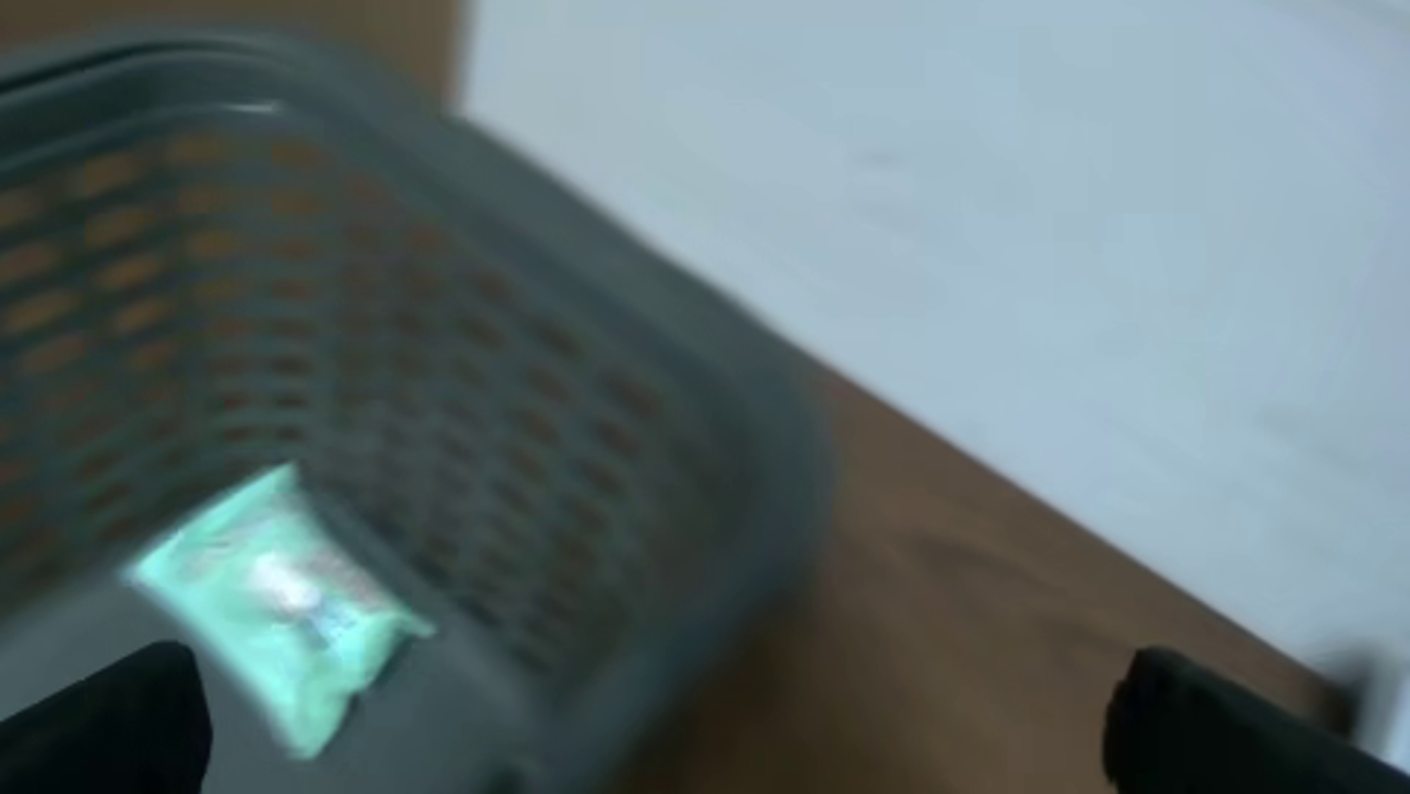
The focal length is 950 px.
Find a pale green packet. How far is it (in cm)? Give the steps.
Pixel: (299, 623)
Endpoints: (223, 661), (340, 551)
Span in the image = √((340 − 223)² + (661 − 551)²) = 161 px
True span ≈ 7.6 cm
Depth = focal length × true span ÷ span in the image = 950 × 7.6 ÷ 161 = 44.8 cm
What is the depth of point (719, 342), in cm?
29.7
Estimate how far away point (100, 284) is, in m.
0.382
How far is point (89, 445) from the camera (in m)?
0.422
